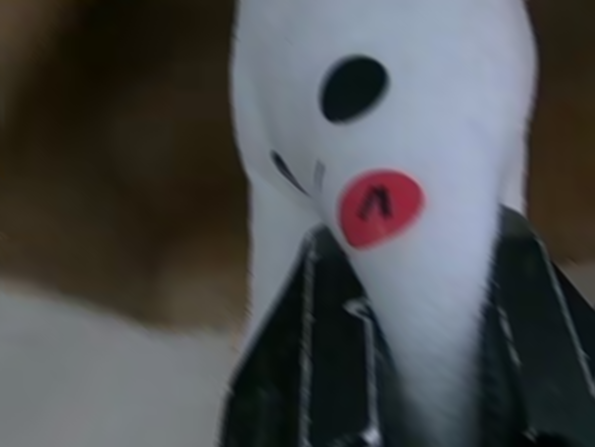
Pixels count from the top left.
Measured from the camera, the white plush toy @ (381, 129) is 7.1 cm away.
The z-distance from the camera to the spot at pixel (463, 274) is 6.7 cm.
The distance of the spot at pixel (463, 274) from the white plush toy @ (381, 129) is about 1.7 cm.
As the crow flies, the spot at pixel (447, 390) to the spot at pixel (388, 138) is 2.5 cm.
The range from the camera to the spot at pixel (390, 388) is 6.7 cm.
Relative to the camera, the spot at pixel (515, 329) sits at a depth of 6.3 cm.
